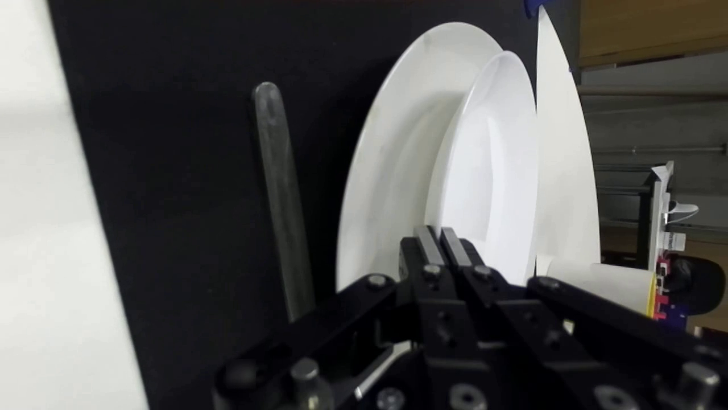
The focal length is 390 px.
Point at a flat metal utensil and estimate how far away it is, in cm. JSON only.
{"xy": [284, 200], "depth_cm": 15.7}
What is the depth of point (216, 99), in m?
0.135
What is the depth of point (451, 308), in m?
0.098
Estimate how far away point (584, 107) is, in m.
3.355
